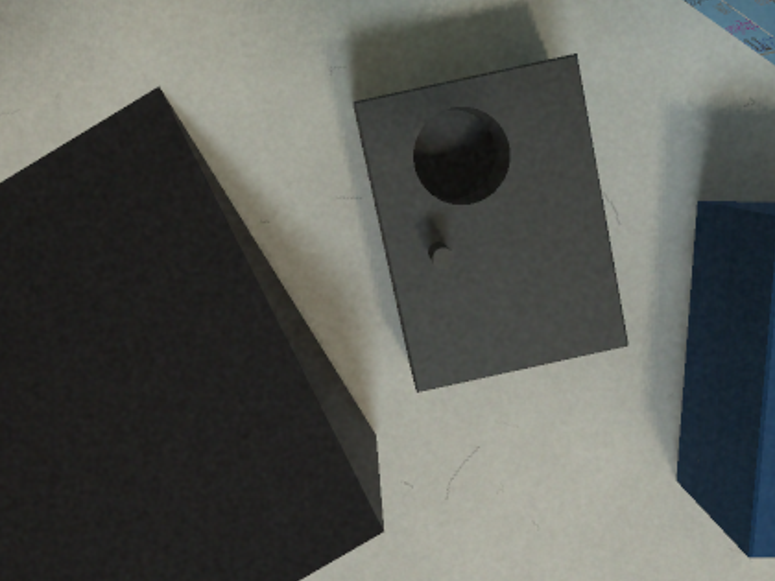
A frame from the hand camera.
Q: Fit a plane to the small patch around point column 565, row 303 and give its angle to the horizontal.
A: 0 degrees
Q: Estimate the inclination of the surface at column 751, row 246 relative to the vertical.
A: 0 degrees
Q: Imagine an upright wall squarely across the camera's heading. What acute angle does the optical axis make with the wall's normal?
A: 81 degrees
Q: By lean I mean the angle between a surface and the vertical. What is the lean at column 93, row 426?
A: 59 degrees
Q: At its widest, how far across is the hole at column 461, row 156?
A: 2.0cm
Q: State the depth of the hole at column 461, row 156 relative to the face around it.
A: 2.0cm
